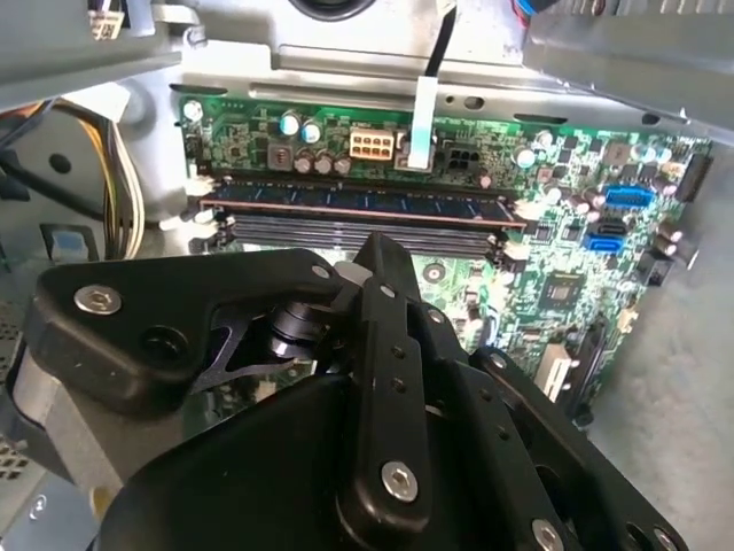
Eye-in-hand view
### How far does the spot at pixel (633,297) lie from the point of view of this shot?
Looking through the camera, the spot at pixel (633,297) is about 24.9 cm away.

### Distance from the spot at pixel (579,310) to the spot at pixel (28,447)?
The direct distance between the spot at pixel (28,447) and the spot at pixel (579,310) works out to 25.1 cm.

### Which one is deeper in the image, the spot at pixel (430,51) or the spot at pixel (28,447)?
Comparing the spot at pixel (28,447) with the spot at pixel (430,51), the object at greater depth is the spot at pixel (430,51).

### Need to know the nearer one: the spot at pixel (521,246) or the spot at pixel (579,310).
The nearer to the camera, of the spot at pixel (521,246) and the spot at pixel (579,310), is the spot at pixel (521,246).

### What's the camera's distance to the spot at pixel (459,356)?
From the viewpoint of this photo, the spot at pixel (459,356) is 11.1 cm away.

### how far apart the spot at pixel (459,356) and the spot at pixel (430,51)
From the spot at pixel (459,356) to the spot at pixel (430,51) it is 14.9 cm.

### At what distance from the camera does the spot at pixel (366,130) appear?
The estimated depth of the spot at pixel (366,130) from the camera is 19.6 cm.

### distance from the spot at pixel (633,297) to the spot at pixel (521,246)?
A string stretched from the spot at pixel (633,297) to the spot at pixel (521,246) would measure 8.6 cm.

